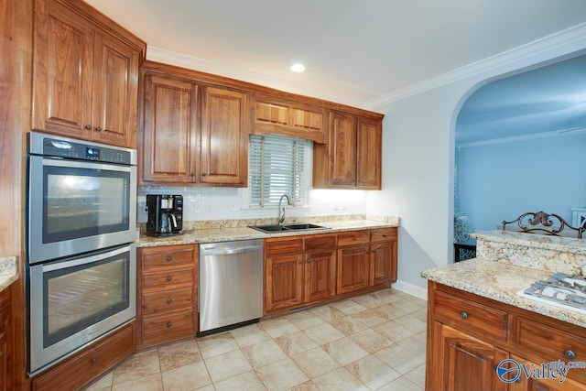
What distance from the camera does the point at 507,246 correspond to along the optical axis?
1796mm

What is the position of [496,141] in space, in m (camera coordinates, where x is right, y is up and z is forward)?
(5.27, 1.40, 7.18)

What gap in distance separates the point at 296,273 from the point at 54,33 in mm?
2683

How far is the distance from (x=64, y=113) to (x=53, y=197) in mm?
518

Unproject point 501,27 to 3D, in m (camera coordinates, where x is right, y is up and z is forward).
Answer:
(1.73, 1.39, 2.30)

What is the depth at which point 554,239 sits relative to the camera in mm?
1762

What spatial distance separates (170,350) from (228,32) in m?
2.77

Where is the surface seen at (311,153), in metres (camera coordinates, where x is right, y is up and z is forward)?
(0.26, 0.59, 3.87)

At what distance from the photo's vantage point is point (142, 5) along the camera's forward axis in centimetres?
208

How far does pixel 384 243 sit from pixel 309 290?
128 cm

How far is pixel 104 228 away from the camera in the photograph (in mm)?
1944

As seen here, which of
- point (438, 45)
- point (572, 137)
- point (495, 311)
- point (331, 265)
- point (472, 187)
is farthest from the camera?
point (472, 187)

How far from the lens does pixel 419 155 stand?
3.61m

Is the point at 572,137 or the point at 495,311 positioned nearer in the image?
the point at 495,311

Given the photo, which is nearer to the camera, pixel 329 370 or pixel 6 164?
pixel 6 164

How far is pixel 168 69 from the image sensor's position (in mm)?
2527

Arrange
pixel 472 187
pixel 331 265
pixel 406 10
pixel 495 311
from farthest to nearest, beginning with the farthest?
pixel 472 187 > pixel 331 265 > pixel 406 10 > pixel 495 311

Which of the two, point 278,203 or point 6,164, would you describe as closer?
point 6,164

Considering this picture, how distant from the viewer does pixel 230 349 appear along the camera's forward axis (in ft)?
7.77

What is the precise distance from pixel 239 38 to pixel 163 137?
114 cm

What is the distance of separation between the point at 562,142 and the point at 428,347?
286 inches

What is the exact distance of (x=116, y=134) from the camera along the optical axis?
6.64ft

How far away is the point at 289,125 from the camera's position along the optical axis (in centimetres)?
329
